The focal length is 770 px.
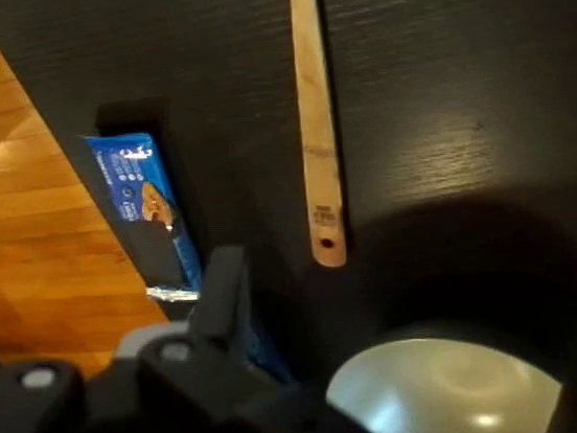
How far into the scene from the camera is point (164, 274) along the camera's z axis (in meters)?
0.53

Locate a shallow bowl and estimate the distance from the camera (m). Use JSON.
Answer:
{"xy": [446, 386], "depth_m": 0.489}

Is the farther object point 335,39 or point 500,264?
point 500,264

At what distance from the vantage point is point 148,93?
1.487 ft

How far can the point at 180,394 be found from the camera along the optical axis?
0.349 ft

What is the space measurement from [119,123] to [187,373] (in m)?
0.38

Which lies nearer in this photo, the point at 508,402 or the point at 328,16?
the point at 328,16

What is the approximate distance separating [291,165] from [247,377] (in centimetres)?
34.8

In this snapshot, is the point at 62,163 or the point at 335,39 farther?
the point at 62,163

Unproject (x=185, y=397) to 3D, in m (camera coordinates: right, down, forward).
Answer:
(-0.014, 0.024, 0.105)

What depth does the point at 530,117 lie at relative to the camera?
1.266ft

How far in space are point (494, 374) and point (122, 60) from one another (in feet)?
0.95

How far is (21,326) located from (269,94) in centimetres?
170.4

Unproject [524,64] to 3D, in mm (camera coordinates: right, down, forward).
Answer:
(115, -74, 367)

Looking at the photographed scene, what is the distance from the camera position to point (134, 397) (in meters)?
0.11

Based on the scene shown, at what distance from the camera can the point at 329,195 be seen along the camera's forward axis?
1.487 ft

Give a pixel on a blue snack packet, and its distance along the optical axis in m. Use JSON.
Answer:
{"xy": [146, 205], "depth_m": 0.489}

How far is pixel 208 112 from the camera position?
1.467 feet

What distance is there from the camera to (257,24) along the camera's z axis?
1.312ft
